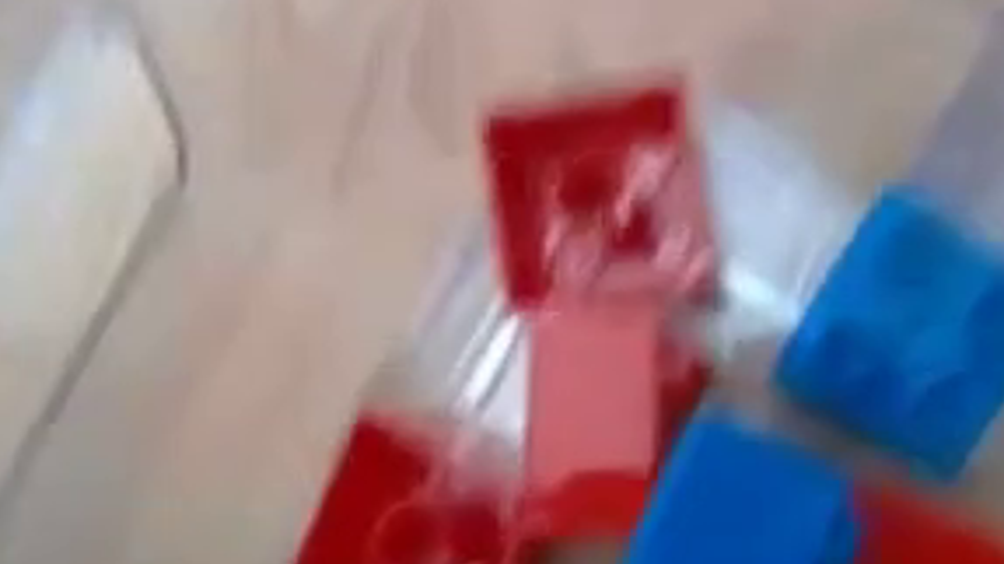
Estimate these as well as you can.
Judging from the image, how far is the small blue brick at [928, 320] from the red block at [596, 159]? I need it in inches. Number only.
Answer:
2.1
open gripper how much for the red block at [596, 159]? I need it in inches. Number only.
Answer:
1.2
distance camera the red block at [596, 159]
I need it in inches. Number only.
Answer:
6.5
